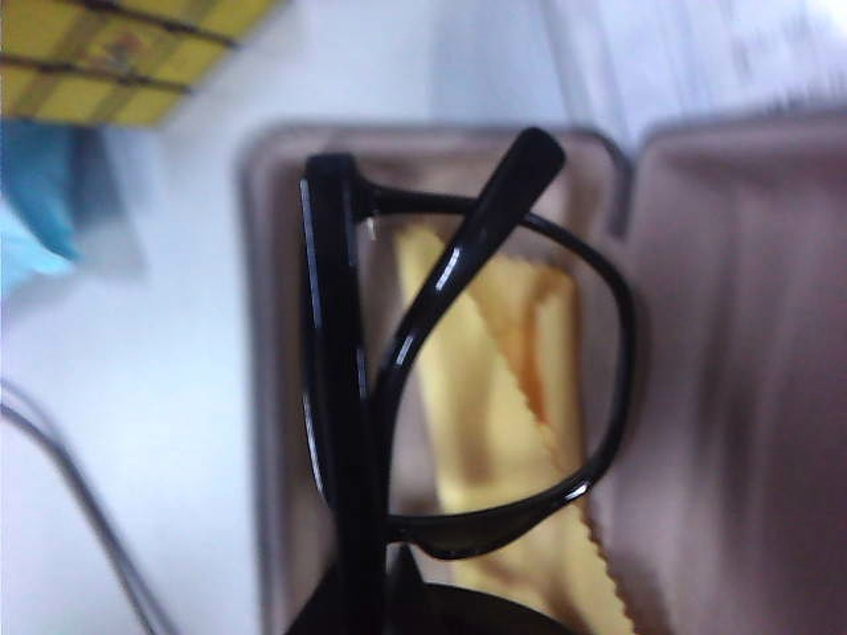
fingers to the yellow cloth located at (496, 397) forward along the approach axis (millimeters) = 22
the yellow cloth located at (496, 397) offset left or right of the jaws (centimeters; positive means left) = -2.0
